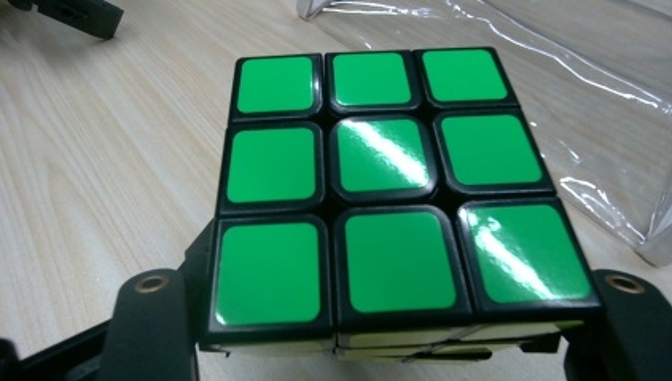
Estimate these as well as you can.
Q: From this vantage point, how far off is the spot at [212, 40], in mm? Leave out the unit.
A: 235
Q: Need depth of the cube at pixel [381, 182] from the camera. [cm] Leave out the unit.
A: 7.1
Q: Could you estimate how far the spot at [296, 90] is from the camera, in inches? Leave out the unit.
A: 3.3
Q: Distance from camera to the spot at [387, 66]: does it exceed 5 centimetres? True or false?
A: True.
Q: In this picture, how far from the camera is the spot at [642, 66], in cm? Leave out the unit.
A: 21.7
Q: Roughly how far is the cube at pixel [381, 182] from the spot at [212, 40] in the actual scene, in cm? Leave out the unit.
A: 21.4
